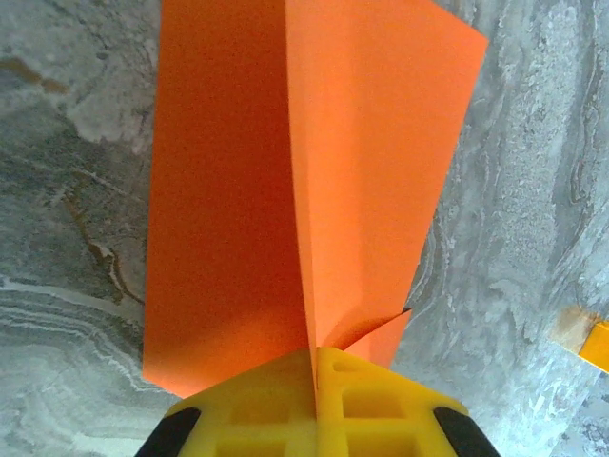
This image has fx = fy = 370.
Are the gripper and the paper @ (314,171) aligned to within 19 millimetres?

Nope.

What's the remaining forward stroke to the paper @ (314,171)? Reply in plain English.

I'd say 25 millimetres.

